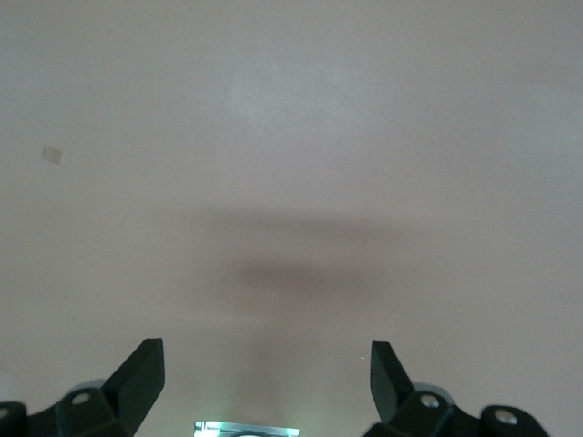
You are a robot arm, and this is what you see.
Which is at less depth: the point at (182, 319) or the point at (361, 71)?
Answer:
the point at (361, 71)
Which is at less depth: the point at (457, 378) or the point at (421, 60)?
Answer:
the point at (421, 60)
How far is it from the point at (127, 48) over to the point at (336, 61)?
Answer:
316 millimeters
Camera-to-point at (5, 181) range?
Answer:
570 millimeters
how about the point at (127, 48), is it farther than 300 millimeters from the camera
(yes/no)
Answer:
yes
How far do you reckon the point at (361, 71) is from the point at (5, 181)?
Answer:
596 millimeters
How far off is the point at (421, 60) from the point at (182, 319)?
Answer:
577 millimeters
